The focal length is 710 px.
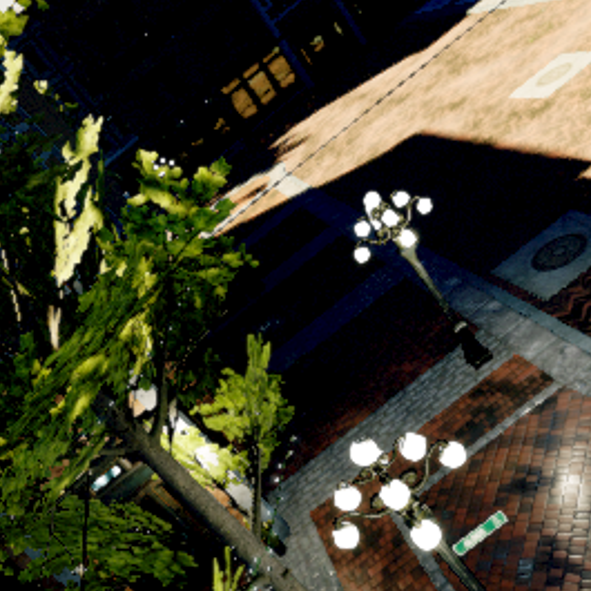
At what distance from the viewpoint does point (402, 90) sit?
30523 mm

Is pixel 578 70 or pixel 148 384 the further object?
pixel 578 70

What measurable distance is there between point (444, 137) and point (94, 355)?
19341 mm

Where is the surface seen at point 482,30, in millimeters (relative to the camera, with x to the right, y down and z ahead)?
(7551, -10722, 30080)

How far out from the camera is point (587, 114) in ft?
59.3

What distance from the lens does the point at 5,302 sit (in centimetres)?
751

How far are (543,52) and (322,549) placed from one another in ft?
60.9

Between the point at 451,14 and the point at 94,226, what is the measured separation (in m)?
32.1

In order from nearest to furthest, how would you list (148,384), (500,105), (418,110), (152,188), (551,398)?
(152,188)
(148,384)
(551,398)
(500,105)
(418,110)

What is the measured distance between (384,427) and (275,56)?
115ft

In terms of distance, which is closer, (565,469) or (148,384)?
(148,384)

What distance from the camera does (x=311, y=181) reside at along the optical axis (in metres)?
28.4

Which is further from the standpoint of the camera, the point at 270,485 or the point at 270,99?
the point at 270,99

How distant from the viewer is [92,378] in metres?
5.64

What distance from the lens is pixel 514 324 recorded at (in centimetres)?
1291

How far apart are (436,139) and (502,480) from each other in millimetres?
15290

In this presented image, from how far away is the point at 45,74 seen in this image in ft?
146

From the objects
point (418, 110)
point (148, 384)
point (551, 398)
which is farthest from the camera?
point (418, 110)

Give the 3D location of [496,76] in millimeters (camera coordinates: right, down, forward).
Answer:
(6615, -7200, 24507)

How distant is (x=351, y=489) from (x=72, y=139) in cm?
2366

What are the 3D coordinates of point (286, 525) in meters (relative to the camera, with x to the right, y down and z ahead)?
(-0.18, 3.99, 12.11)

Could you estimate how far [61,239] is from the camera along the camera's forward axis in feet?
23.3

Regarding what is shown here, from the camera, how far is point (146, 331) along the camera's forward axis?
651 centimetres
